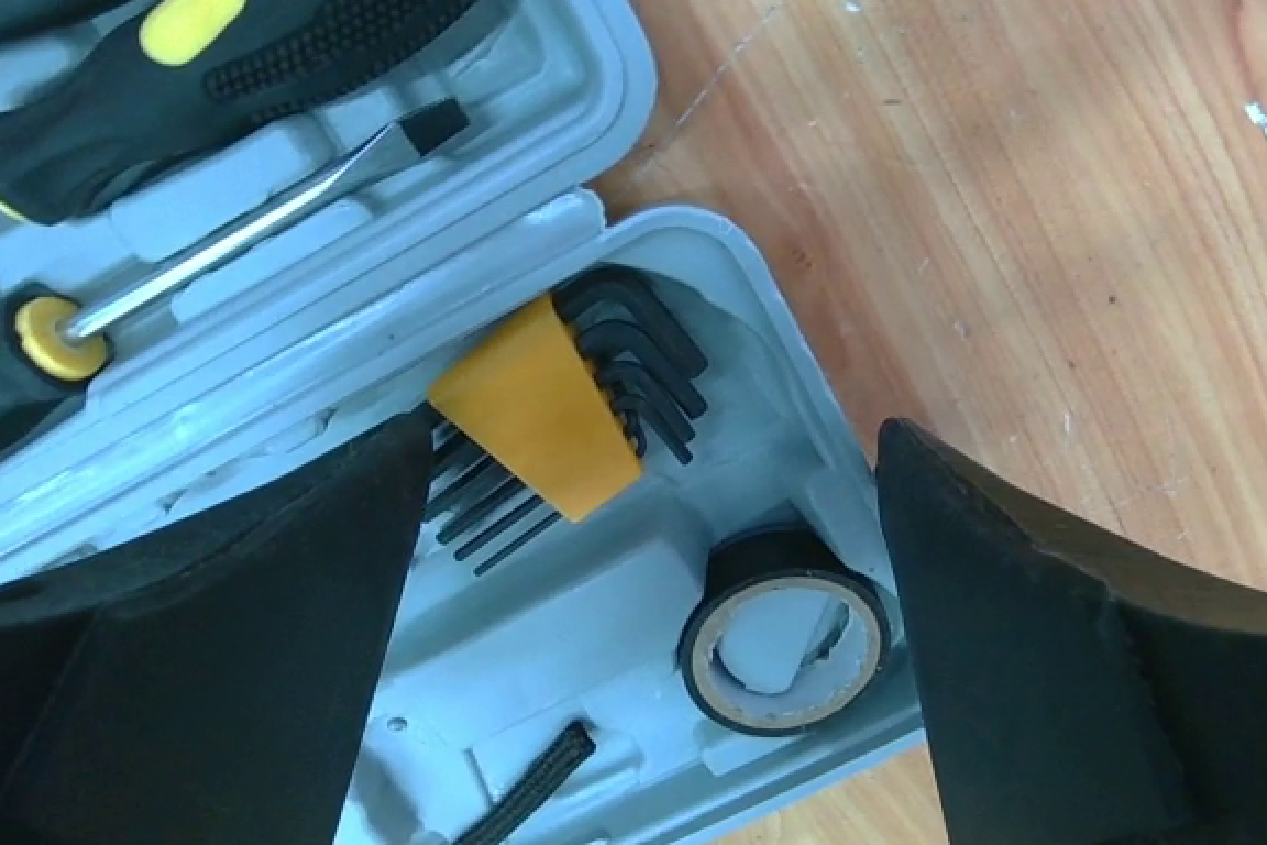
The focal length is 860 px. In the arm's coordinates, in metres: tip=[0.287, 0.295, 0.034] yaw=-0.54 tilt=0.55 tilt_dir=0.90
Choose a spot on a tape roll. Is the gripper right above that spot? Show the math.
Tape roll: pixel (784, 645)
Where the gripper would land: (649, 434)
Offset right in the image ≈ 0.026 m
Offset up in the image ≈ -0.049 m
Image right, in the arm's axes = (cos(yaw), sin(yaw)) = (cos(-0.54), sin(-0.54)) = (0.858, -0.514)
Image up, in the arm's axes = (-sin(yaw), cos(yaw)) = (0.514, 0.858)
Move = offset right × image right + offset up × image up = 0.026 × (0.858, -0.514) + (-0.049) × (0.514, 0.858) = (-0.003, -0.055) m
New position = tip + move = (0.287, 0.295) + (-0.003, -0.055) = (0.284, 0.240) m
Length of the move = √((-0.003)² + (-0.055)²) = 0.055 m
Lined up (within 0.02 m)? 0.055 ≥ 0.02, so no
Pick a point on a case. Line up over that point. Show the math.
Case: pixel (320, 337)
Where the gripper would land: (649, 434)
Offset right in the image ≈ -0.051 m
Offset up in the image ≈ 0.022 m
Image right, in the arm's axes = (cos(yaw), sin(yaw)) = (cos(-0.54), sin(-0.54)) = (0.858, -0.514)
Image up, in the arm's axes = (-sin(yaw), cos(yaw)) = (0.514, 0.858)
Move = offset right × image right + offset up × image up = -0.051 × (0.858, -0.514) + 0.022 × (0.514, 0.858) = (-0.032, 0.045) m
New position = tip + move = (0.287, 0.295) + (-0.032, 0.045) = (0.255, 0.340) m
Length of the move = √((-0.032)² + 0.045²) = 0.055 m
Lined up before moving (within 0.02 m)? 0.055 ≥ 0.02, so no
